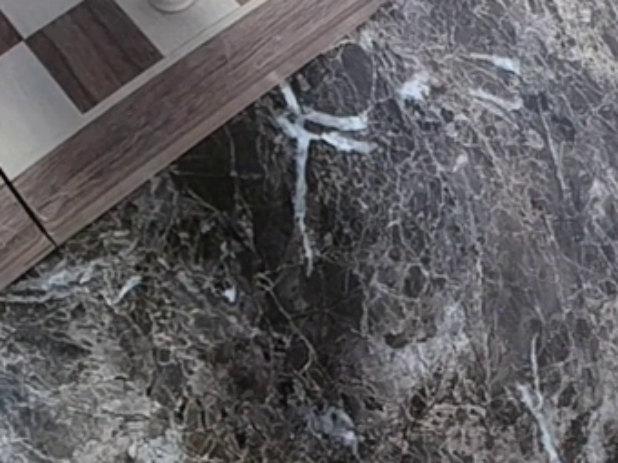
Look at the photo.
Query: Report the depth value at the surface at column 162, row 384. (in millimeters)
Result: Roughly 182 millimeters.
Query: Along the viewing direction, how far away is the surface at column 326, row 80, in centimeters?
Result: Roughly 21.3 centimeters.
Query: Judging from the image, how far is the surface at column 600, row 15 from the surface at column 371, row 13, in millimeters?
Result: Roughly 119 millimeters.
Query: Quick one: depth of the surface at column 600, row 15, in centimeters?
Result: Roughly 25.7 centimeters.
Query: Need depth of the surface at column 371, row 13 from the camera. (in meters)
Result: Roughly 0.224 meters.
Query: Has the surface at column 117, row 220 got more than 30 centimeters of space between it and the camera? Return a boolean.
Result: False
